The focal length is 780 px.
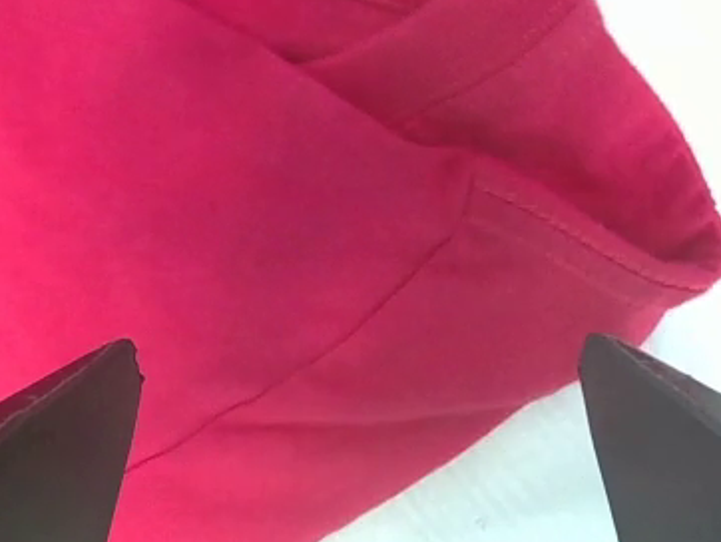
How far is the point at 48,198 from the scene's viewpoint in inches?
7.78

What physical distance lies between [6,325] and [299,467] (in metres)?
0.089

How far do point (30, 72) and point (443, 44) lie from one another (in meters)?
0.100

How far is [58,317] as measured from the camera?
0.209 meters

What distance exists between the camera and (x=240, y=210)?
0.188m

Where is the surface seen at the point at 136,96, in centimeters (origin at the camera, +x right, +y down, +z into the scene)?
(-5.3, -4.2, 18.5)

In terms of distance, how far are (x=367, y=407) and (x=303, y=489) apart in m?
0.035

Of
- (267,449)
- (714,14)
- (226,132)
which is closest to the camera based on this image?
(714,14)

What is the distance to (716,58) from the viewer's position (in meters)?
0.159

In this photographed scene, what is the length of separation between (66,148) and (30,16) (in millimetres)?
32

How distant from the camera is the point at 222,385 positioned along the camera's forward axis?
20.5cm

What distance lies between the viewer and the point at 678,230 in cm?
16.9

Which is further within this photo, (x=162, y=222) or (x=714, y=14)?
(x=162, y=222)

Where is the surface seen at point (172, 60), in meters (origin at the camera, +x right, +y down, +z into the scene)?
(-0.044, -0.049, 0.180)

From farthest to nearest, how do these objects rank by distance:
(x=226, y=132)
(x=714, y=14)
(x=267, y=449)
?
(x=267, y=449) → (x=226, y=132) → (x=714, y=14)

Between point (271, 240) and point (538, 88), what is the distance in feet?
0.232

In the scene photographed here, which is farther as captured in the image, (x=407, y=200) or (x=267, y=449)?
(x=267, y=449)

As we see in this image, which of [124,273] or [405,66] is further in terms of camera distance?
[124,273]

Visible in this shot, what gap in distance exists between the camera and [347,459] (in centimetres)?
20.7

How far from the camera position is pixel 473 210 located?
17.2cm

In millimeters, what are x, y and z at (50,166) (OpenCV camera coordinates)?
(-78, -26, 194)

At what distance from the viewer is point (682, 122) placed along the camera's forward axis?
165mm

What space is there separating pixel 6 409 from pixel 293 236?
3.49 inches
